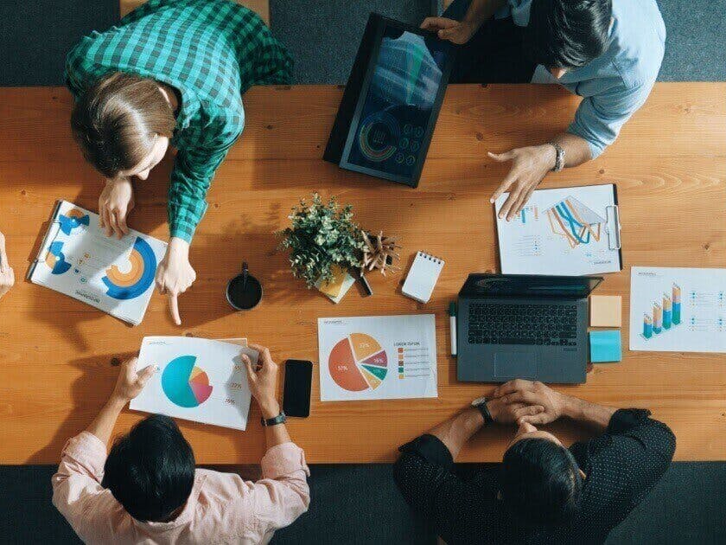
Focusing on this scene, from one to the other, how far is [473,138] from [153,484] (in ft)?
3.59

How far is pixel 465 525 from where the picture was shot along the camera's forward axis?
5.06 feet

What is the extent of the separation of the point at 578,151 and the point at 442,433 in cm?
76

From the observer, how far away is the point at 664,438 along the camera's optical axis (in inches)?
61.2

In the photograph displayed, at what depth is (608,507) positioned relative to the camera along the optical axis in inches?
60.3

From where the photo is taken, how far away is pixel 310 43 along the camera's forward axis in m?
2.23

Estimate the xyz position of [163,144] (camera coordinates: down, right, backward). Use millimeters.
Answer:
(-259, -404, -1252)

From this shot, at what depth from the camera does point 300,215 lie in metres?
1.45

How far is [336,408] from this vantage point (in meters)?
1.55

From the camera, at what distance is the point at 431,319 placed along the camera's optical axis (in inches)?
61.6

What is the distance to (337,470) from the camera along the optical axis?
220 cm

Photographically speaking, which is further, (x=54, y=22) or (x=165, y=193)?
(x=54, y=22)

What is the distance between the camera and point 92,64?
1259 mm

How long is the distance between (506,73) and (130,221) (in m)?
1.08

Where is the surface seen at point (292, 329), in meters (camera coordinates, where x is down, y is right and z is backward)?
(0.14, -0.18, -1.55)

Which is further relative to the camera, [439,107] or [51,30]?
[51,30]

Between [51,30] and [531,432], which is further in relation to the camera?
[51,30]

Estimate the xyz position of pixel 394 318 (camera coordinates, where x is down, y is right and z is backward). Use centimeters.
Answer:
(12, 8, -156)

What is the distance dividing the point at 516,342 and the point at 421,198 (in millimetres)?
429

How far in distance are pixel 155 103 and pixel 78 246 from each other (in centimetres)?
54

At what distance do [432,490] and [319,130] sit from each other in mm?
932
